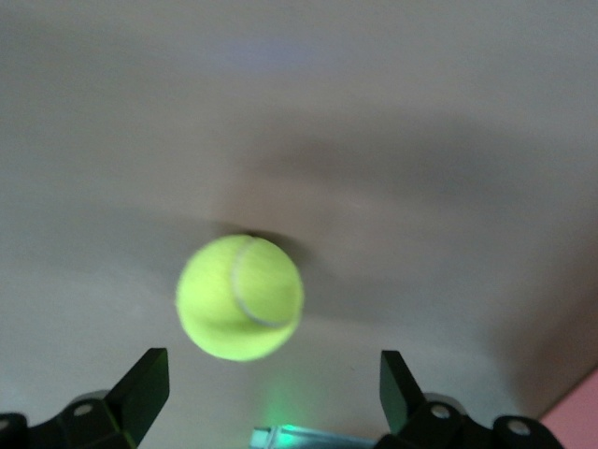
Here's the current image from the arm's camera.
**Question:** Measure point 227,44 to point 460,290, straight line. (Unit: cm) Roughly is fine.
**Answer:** approximately 20 centimetres

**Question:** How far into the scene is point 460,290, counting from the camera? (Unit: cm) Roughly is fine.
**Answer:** approximately 23 centimetres

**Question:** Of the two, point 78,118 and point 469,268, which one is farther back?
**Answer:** point 469,268

